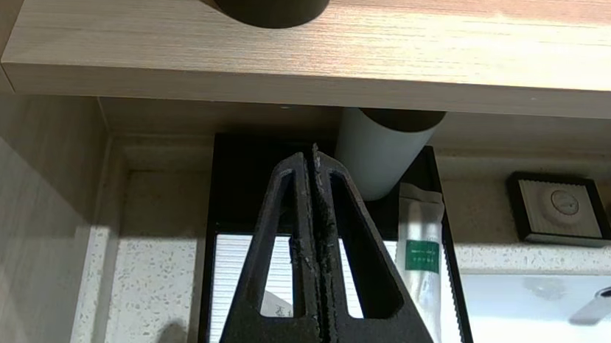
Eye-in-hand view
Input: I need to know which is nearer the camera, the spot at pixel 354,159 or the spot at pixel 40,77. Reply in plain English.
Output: Pretty sure it's the spot at pixel 40,77.
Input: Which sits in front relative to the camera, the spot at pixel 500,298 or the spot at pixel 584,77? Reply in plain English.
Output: Looks like the spot at pixel 584,77.
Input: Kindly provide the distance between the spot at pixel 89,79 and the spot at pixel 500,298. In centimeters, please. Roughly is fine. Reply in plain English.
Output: Close to 50 centimetres.
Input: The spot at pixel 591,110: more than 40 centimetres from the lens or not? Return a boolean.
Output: false
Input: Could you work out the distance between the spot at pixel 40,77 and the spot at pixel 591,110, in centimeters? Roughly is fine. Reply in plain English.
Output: Somewhere around 25 centimetres.
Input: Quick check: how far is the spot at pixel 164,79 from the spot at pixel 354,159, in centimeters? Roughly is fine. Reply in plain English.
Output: About 23 centimetres, straight-line.
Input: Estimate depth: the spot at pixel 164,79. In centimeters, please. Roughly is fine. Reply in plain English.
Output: Roughly 20 centimetres.
